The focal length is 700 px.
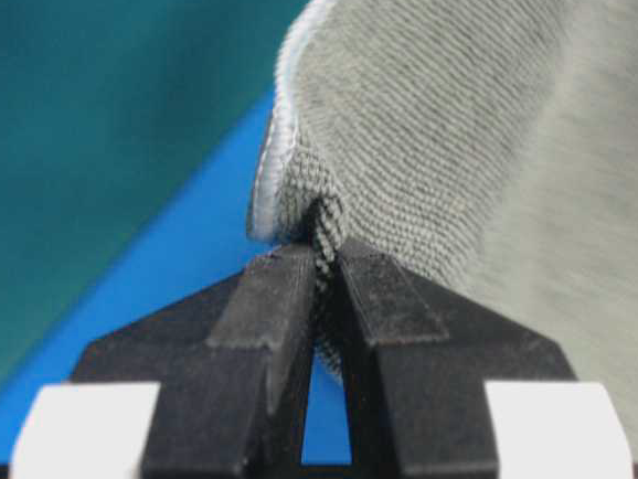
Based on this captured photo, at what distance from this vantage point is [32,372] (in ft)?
0.705

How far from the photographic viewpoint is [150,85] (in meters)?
0.253

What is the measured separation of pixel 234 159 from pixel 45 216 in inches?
2.62

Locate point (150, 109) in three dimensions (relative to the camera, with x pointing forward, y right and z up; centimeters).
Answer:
(25.1, -6.0, 4.7)

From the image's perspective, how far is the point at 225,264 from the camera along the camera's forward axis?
230 mm

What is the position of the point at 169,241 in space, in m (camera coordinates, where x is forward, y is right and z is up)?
(0.233, -0.050, -0.001)

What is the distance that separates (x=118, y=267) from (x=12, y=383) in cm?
4.7

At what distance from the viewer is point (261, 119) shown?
253mm

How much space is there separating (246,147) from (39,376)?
102 mm

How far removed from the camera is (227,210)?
23.8 cm

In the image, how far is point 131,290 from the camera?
226 mm

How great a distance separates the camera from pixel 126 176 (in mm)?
242

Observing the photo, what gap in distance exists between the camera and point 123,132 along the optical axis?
24.7 centimetres

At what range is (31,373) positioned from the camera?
0.705 feet

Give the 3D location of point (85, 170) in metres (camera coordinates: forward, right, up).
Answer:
(0.242, -0.081, 0.024)
